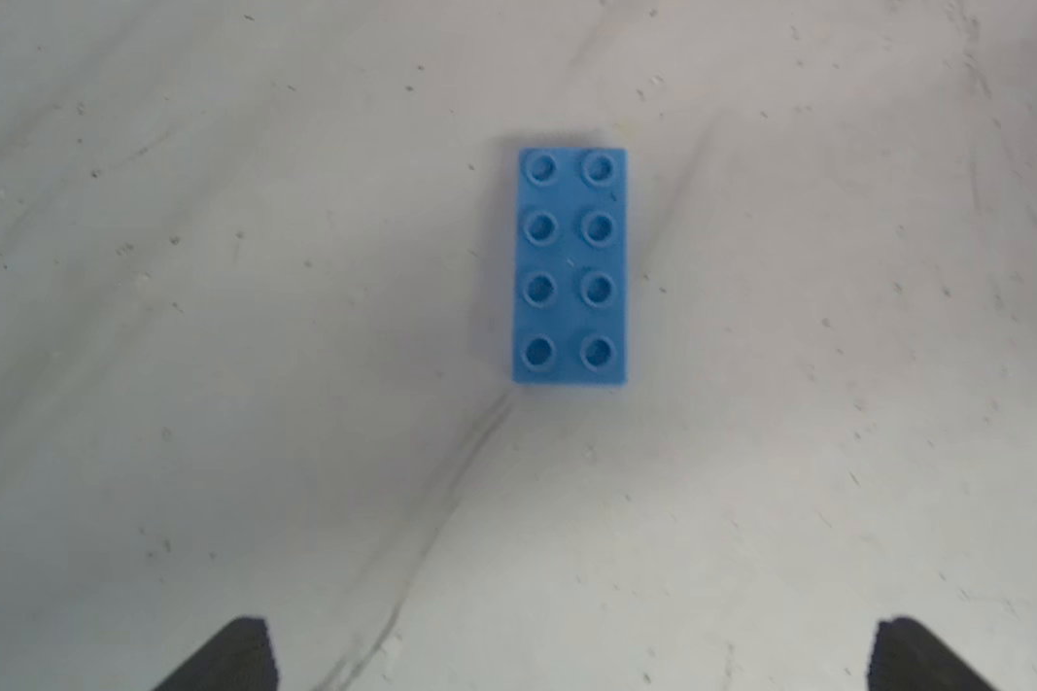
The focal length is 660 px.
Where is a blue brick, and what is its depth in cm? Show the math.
Location: (573, 183)
Edge pixels: (569, 383), (571, 148)
Apparent span = √((571 − 569)² + (383 − 148)²) = 235 px
Actual span ≈ 6.3 cm
Depth = focal length × actual span ÷ apparent span = 660 × 6.3 ÷ 235 = 17.7 cm
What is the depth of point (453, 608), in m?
0.187
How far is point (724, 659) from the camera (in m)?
0.184
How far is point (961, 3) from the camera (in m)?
0.215
